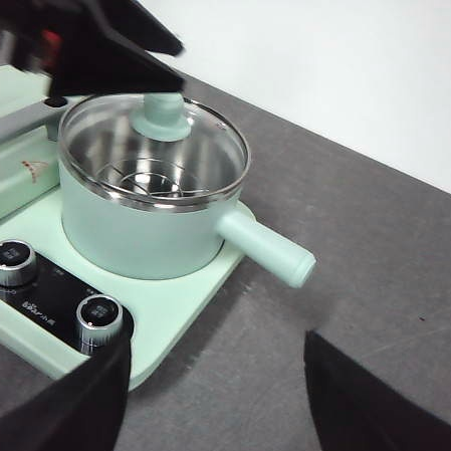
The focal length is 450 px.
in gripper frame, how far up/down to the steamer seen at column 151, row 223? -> 3.9 cm down
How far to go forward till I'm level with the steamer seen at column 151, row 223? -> About 21.7 cm
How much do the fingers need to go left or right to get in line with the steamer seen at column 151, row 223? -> 5.0 cm left
